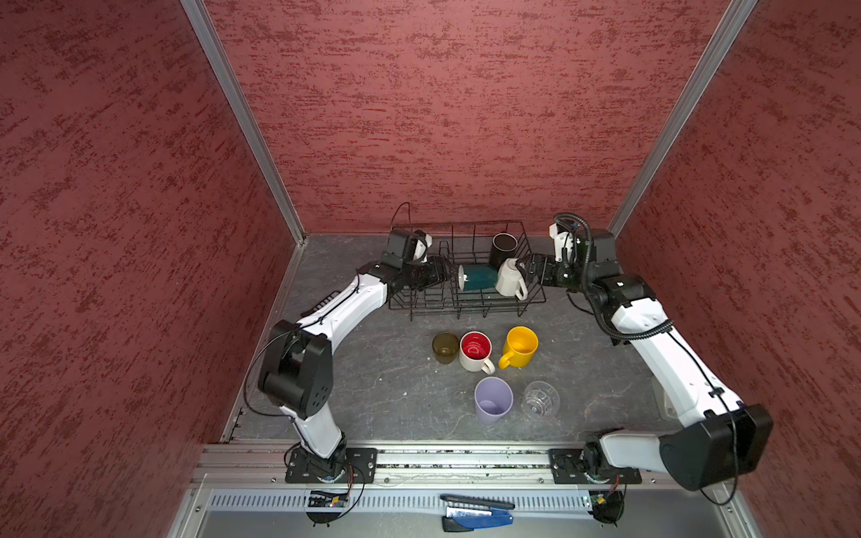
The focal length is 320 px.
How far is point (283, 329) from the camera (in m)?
0.478
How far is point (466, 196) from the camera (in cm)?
113.0
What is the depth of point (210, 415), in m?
0.795
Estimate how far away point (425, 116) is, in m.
0.910
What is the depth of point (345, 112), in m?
0.907
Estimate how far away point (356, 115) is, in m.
0.912
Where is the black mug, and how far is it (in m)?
(502, 243), 1.053 m
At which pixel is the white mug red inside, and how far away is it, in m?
(475, 348), 0.935 m
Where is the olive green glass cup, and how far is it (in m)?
(444, 344), 0.878 m
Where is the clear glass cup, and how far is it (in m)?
(541, 400), 0.849 m
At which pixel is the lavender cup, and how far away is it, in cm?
(494, 397), 77.5 cm
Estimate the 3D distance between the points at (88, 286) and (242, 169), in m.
0.504
